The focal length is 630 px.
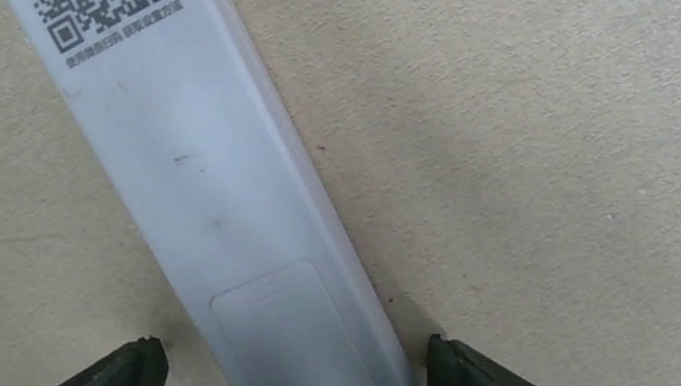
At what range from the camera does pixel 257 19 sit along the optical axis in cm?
13.2

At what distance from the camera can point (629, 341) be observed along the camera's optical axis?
0.150m

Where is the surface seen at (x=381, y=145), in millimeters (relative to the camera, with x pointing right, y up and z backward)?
(8, 10, -139)

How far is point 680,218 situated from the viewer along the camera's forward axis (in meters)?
0.142

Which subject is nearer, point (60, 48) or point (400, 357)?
point (60, 48)

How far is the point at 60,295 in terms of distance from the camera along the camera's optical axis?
0.496 ft

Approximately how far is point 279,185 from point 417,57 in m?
0.041

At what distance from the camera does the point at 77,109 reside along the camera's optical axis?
11.6 cm

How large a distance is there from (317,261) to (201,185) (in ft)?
0.089

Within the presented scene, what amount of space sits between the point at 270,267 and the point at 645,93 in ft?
0.279

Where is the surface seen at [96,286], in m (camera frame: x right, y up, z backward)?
(-0.060, -0.023, -0.150)

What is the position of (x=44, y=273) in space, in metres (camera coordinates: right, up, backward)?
(-0.073, -0.020, -0.150)

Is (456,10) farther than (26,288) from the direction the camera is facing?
No

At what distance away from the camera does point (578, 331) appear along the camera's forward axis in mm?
150

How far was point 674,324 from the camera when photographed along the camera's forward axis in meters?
0.149

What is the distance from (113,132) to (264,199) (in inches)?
1.23

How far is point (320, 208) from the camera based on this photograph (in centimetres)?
12.4

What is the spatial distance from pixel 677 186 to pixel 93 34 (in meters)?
0.123

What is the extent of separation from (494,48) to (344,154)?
0.124ft

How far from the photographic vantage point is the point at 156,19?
11.2cm
